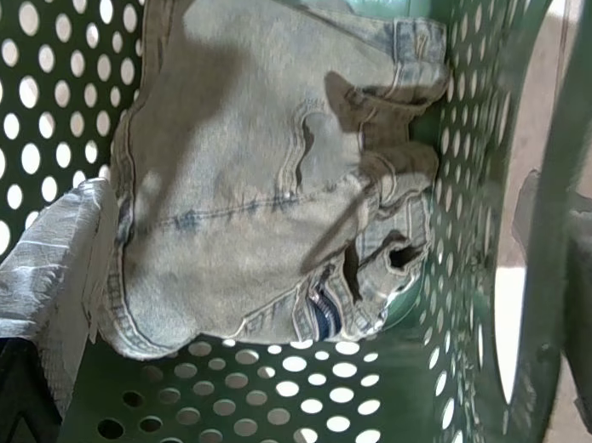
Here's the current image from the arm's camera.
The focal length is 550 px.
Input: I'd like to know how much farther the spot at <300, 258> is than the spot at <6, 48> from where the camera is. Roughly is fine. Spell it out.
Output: One hundred forty-five millimetres.
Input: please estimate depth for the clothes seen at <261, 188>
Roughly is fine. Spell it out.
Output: Three hundred sixty millimetres.
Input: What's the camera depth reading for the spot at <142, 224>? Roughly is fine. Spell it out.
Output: Three hundred thirty-three millimetres.
